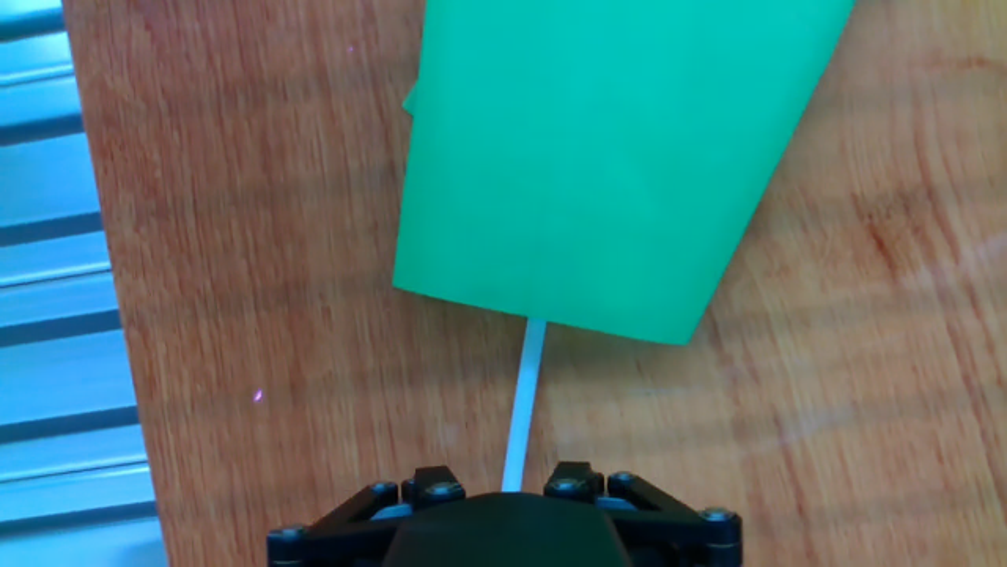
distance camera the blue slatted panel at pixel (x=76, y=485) Maybe 0.294 meters.
